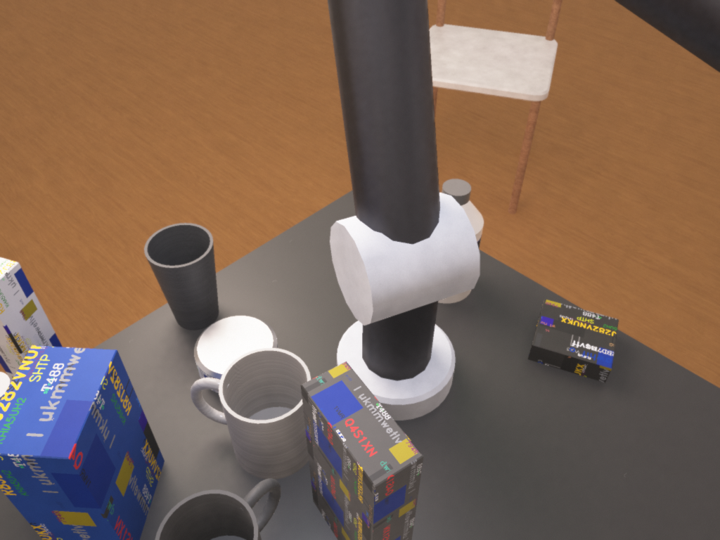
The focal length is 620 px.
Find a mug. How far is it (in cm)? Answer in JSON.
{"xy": [261, 398], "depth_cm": 60.4}
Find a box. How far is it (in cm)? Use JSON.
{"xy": [574, 340], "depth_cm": 65.3}
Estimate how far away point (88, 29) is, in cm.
327.3
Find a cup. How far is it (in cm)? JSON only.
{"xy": [186, 280], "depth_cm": 63.2}
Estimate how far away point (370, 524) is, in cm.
41.9
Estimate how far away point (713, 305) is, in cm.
185.3
